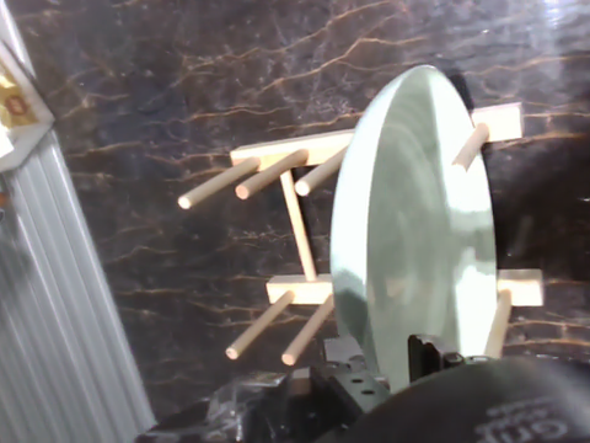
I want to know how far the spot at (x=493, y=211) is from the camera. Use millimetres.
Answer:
381 mm
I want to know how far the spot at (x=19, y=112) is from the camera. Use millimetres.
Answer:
490 mm
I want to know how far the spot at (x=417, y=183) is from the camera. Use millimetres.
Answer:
328 mm
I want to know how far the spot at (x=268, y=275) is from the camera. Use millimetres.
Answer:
486 mm
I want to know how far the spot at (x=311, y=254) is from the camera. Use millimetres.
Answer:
458 mm
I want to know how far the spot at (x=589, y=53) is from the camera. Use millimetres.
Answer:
326 mm
